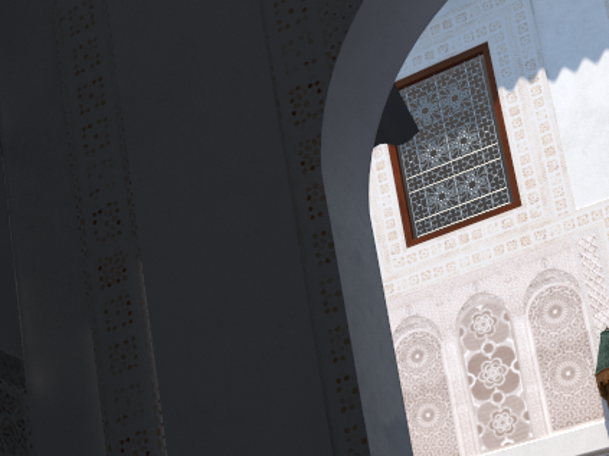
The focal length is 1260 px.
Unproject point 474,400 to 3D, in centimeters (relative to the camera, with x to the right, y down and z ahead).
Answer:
(88, 88, 657)

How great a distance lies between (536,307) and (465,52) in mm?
1525

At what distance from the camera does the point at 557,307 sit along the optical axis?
6545mm

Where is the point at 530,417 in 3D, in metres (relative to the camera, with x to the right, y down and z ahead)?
(1.14, 0.94, 6.40)

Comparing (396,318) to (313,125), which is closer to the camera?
(313,125)

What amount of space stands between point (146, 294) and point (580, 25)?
18.1 feet

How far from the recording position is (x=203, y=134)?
195 cm

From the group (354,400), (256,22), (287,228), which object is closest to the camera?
(354,400)

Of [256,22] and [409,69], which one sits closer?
[256,22]

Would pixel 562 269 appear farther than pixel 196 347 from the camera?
Yes

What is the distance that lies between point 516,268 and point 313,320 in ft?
16.7

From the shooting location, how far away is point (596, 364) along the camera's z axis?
628cm

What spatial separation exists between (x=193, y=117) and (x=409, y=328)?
198 inches

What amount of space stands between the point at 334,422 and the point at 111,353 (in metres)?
0.40

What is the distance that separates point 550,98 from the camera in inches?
274

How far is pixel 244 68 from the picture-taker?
1.95 metres

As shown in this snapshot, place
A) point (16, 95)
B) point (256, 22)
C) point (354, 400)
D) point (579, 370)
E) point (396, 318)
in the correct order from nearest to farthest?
point (354, 400) < point (256, 22) < point (16, 95) < point (579, 370) < point (396, 318)

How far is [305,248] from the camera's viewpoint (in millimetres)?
1805

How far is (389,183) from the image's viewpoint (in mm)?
7244

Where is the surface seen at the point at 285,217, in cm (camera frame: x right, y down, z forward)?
(-3, -1, 183)

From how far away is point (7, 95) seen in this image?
2.19 meters

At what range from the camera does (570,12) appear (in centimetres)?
710

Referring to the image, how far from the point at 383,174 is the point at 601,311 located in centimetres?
150
